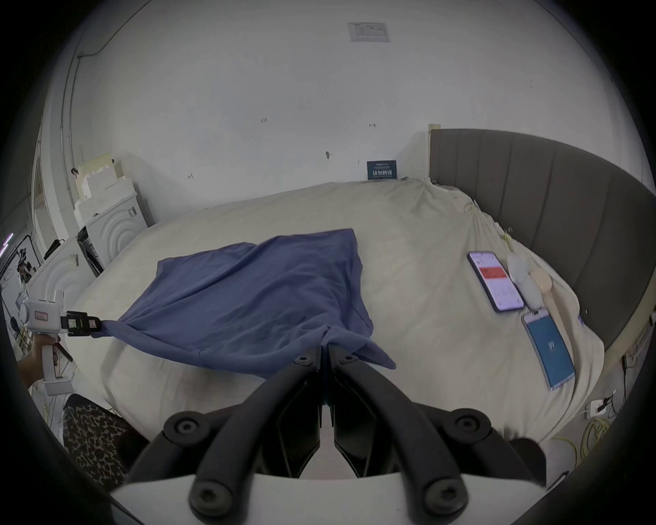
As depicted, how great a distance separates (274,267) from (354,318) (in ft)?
0.651

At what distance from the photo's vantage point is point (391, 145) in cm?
94.4

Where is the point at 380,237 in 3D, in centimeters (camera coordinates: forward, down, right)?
(47.3, -6.5, 12.9)

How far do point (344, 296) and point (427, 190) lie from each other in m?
0.660

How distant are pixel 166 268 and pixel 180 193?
3.621ft

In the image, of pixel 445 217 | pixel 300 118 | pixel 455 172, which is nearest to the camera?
pixel 445 217

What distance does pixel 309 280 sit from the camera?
1.096ft

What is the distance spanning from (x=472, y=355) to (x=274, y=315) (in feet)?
0.995

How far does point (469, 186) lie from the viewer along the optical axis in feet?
1.805

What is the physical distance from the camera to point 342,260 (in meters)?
0.373

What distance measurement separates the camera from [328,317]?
0.267 meters

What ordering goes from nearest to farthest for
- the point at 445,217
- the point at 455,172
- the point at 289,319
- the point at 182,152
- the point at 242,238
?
1. the point at 289,319
2. the point at 445,217
3. the point at 242,238
4. the point at 455,172
5. the point at 182,152

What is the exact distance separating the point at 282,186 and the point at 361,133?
1.880 feet

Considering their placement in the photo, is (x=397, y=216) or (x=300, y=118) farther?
(x=300, y=118)

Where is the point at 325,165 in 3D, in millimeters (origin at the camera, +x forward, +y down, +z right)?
(1041, -569, -15)

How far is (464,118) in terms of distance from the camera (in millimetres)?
768

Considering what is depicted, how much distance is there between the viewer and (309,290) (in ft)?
1.046

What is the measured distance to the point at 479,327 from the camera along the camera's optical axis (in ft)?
0.767

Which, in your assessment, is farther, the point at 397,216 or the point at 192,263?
the point at 397,216

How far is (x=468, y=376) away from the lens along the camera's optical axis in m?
0.184

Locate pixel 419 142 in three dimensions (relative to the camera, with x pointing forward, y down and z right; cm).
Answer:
(91.0, -70.5, 53.0)

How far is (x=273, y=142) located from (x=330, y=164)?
1.201 ft

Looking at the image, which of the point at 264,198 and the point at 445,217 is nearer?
the point at 445,217
